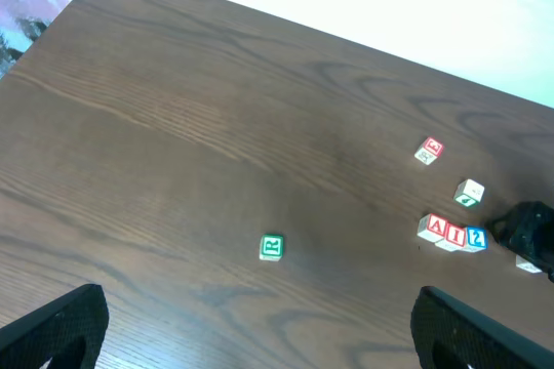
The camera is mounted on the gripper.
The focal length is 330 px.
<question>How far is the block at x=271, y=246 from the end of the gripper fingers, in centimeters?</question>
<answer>My estimate: 38.2 centimetres.</answer>
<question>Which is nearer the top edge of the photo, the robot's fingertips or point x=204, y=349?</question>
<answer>The robot's fingertips are nearer the top of the photo than point x=204, y=349.</answer>
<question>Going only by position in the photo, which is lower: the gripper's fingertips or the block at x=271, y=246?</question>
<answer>In the photo, the gripper's fingertips appear lower than the block at x=271, y=246.</answer>
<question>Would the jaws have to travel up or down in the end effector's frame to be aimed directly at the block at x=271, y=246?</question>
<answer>It's down.</answer>
